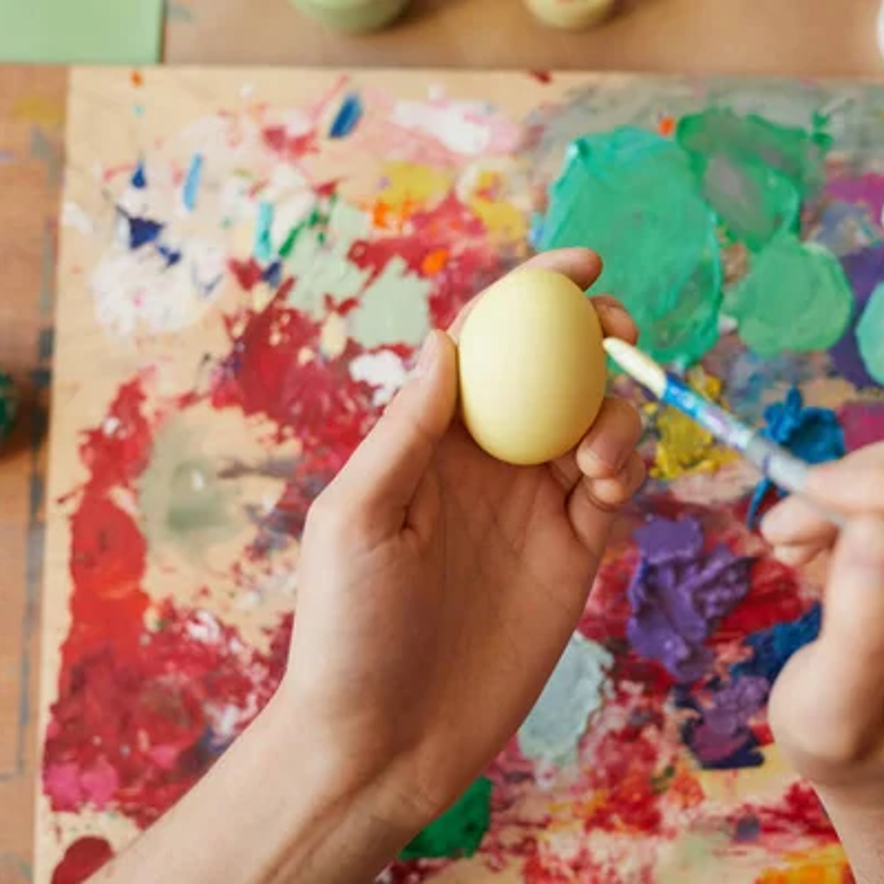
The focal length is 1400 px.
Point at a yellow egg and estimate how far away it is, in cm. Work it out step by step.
Pixel: (531, 367)
Endpoints: (522, 462), (540, 270)
Span in pixels = √((540 - 522)² + (462 - 270)²) = 193 px
Physical span ≈ 6.2 cm
Distance = focal length × physical span / span in pixels = 1400 × 6.2 / 193 = 45.0 cm
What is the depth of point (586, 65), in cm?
62.1
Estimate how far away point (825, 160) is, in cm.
61.4
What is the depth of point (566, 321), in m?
0.445
